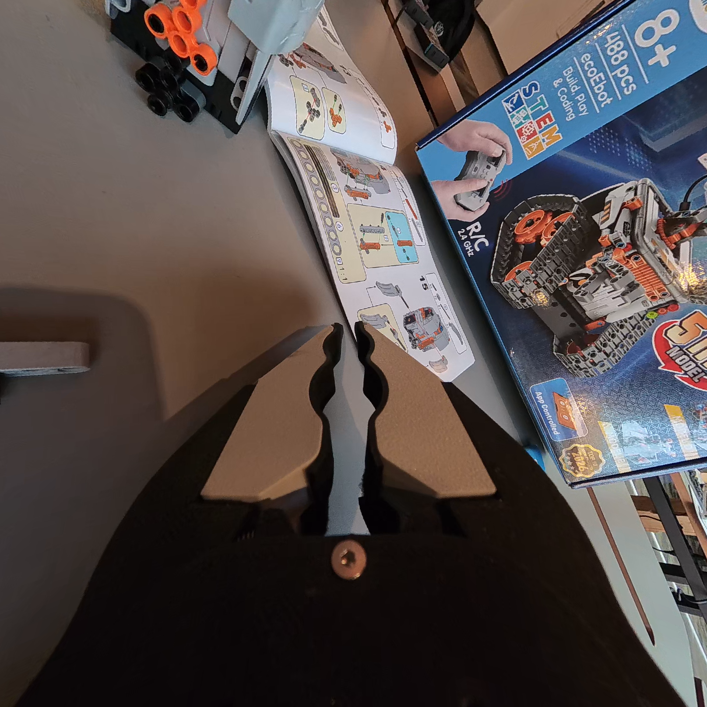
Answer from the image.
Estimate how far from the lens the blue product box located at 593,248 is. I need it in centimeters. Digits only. 21.8
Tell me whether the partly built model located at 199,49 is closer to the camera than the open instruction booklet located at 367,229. Yes.
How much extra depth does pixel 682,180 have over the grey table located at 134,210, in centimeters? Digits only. 8.1
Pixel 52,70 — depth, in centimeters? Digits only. 10.9
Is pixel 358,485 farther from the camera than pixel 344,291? No.
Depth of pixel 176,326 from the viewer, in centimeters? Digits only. 11.3
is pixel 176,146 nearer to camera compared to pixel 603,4 Yes.
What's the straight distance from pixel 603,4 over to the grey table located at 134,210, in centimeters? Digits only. 798.6
